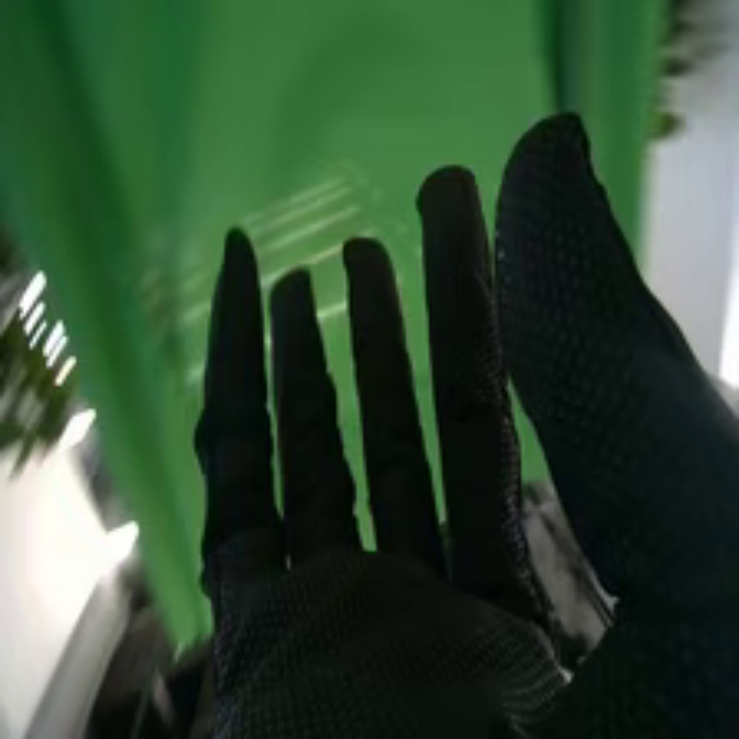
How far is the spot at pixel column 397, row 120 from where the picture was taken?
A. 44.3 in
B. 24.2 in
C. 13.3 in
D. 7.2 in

A

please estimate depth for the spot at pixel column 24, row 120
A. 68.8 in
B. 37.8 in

B

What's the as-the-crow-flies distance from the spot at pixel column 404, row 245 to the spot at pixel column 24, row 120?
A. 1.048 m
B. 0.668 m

A

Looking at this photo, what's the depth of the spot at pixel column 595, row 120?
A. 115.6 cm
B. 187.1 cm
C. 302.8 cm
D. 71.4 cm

A

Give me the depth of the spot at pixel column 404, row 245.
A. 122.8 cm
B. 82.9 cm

A

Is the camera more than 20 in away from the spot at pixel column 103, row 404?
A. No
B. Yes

B

